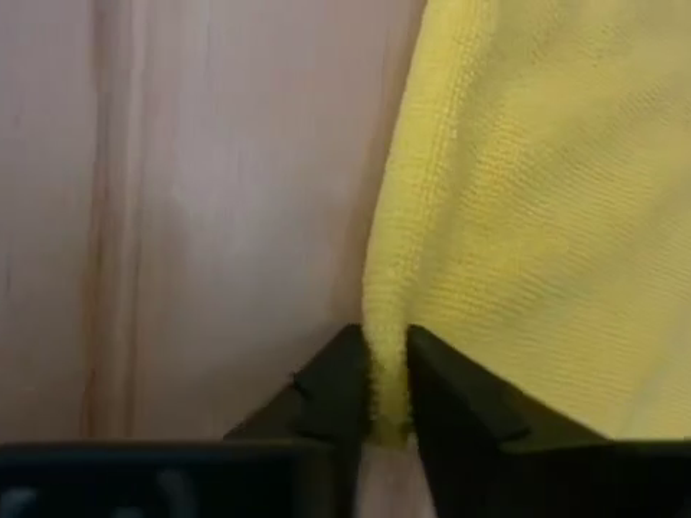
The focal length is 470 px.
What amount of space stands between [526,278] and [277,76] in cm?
7.0

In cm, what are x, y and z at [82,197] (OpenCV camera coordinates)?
(-3.8, -0.9, 6.7)

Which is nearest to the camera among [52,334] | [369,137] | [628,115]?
[52,334]

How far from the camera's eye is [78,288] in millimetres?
68

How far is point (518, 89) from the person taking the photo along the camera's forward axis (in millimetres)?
107

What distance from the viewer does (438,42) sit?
95 millimetres

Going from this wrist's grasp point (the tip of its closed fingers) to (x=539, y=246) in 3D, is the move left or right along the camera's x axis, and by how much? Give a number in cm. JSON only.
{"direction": "right", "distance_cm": 3.6}

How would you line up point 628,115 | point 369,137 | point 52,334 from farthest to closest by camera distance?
1. point 628,115
2. point 369,137
3. point 52,334

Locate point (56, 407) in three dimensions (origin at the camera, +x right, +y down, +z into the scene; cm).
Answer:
(-4.3, 2.2, 6.9)

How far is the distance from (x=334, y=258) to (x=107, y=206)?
0.127 ft

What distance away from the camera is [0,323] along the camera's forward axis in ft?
0.21

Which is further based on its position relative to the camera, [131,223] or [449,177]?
[449,177]

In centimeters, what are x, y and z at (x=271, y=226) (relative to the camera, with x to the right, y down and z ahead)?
(-1.3, -0.6, 8.1)

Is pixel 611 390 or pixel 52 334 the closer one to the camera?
pixel 52 334

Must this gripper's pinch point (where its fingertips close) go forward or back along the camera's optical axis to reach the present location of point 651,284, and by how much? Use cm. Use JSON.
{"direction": "forward", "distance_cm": 2.0}

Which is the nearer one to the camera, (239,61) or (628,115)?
(239,61)

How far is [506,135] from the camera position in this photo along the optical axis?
0.346 ft

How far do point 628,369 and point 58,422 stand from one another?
13.4 cm

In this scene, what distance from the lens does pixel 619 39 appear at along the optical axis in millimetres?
117

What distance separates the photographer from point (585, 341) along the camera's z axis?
11.9cm

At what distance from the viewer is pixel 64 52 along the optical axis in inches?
2.57

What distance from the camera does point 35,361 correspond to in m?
0.07

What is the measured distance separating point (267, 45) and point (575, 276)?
0.290 feet

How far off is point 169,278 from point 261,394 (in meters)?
0.03

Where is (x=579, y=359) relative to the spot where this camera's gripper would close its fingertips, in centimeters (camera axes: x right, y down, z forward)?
(5.0, 0.5, 0.9)

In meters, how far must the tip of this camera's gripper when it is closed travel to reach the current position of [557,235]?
0.05

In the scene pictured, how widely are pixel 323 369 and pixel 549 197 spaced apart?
0.227ft
